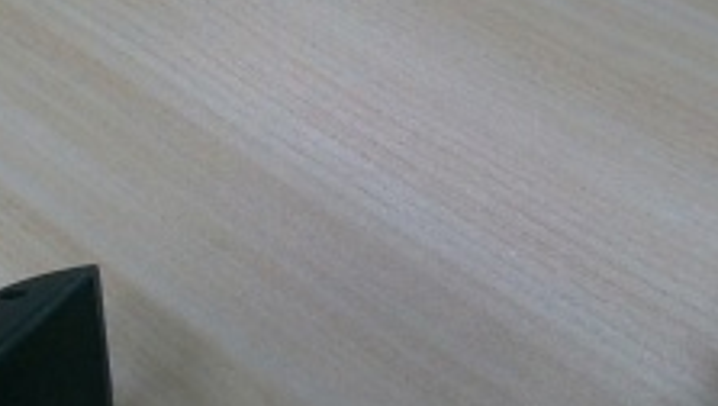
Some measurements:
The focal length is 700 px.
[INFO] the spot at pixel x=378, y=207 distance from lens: 11.2 centimetres.
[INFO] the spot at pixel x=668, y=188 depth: 11.3 centimetres.
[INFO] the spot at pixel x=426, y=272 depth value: 10.6 centimetres.
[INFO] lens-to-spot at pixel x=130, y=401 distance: 9.8 centimetres.
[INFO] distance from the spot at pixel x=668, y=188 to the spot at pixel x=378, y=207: 4.7 centimetres.
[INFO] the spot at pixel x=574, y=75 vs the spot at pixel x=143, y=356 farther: The spot at pixel x=574, y=75.
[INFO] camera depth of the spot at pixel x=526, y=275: 10.6 centimetres.
